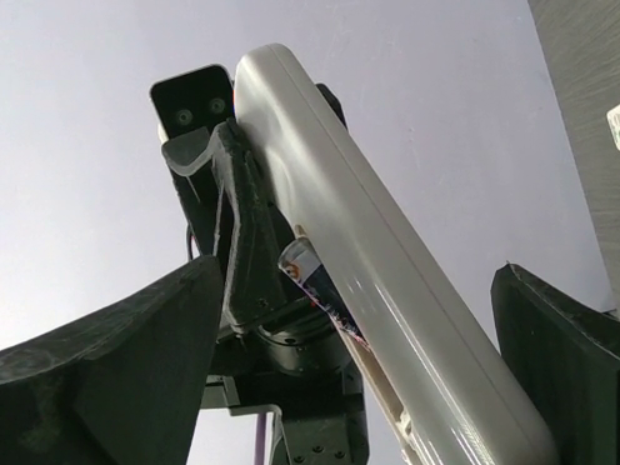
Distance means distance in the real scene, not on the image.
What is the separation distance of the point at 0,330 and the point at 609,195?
812 millimetres

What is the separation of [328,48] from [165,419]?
67.1cm

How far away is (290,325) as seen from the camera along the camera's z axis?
0.854 feet

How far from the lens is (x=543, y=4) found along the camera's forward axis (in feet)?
1.78

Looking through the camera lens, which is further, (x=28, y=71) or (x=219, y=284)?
(x=28, y=71)

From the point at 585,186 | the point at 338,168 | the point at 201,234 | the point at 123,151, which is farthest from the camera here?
the point at 123,151

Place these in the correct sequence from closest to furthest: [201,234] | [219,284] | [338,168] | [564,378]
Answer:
[564,378]
[338,168]
[219,284]
[201,234]

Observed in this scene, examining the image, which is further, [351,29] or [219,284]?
[351,29]

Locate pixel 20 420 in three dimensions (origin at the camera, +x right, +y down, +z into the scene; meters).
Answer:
(-0.033, 0.022, 0.067)

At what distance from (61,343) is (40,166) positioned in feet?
2.56

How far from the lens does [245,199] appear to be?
15.9cm

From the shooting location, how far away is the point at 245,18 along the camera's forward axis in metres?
0.73

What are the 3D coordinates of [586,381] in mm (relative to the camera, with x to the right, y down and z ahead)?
(45, 24, 83)

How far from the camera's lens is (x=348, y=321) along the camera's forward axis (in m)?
0.14

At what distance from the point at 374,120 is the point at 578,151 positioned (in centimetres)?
26.3

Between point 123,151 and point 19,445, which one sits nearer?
point 19,445

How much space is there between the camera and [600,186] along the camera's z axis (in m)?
0.53

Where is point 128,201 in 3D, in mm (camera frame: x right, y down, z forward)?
(-248, -43, 774)

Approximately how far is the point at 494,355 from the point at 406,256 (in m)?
0.03

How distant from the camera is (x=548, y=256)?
686 mm

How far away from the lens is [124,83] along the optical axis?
76.5 centimetres

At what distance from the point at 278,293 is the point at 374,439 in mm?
601

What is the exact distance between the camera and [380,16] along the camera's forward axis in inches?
27.73
